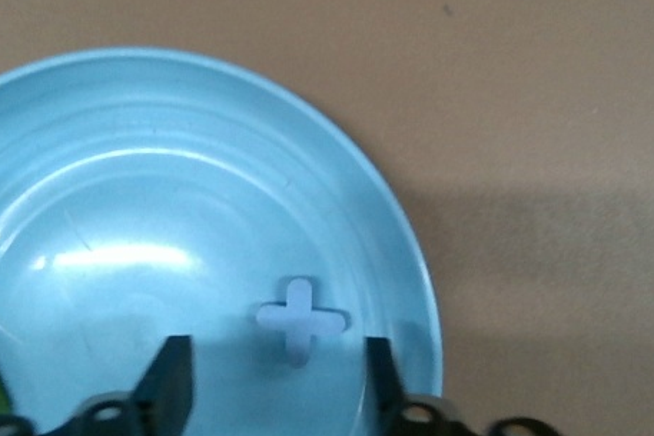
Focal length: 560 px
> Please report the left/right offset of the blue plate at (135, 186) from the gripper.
0.052 meters left.
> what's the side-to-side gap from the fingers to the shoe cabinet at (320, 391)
No shoe cabinet in this image.
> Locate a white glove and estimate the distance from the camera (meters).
No white glove visible.
